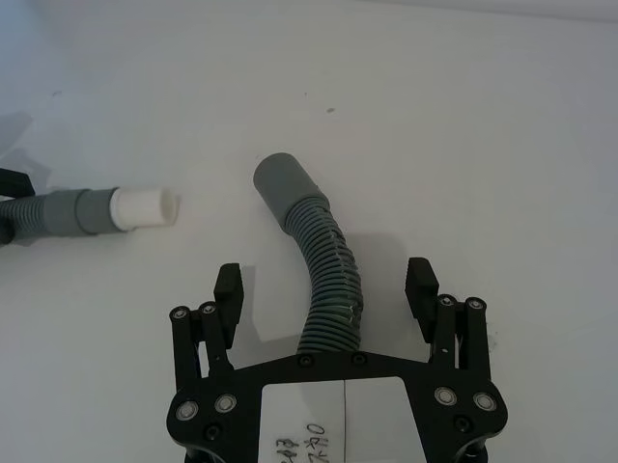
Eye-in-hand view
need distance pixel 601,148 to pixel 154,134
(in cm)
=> 27.5 cm.
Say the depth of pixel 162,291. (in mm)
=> 195 mm.
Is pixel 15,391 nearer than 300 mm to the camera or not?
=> Yes.
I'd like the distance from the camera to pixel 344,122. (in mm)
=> 243 mm.
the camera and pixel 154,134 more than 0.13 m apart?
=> Yes.
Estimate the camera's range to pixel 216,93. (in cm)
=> 28.0 cm.
